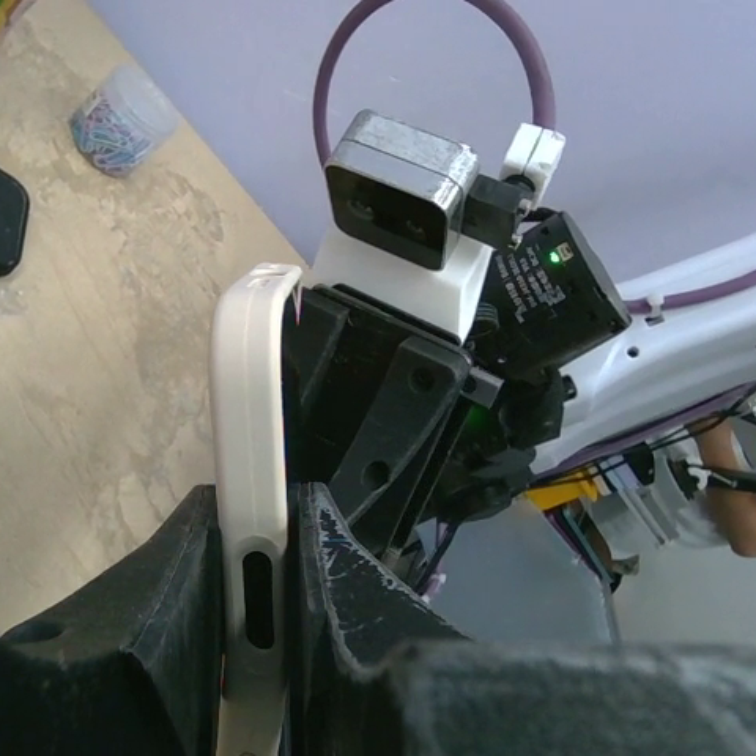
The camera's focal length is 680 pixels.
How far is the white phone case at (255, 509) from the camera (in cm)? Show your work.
True size ≈ 1.2 cm
Edges: (217, 508), (288, 510)
Size in the image = √((288 - 217)² + (510 - 508)²) = 71 px
Depth = focal length · true size / size in the image = 680 · 1.2 / 71 = 11.5 cm
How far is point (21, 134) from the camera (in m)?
0.44
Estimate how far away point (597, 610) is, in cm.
89.7
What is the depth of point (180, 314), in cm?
49.1
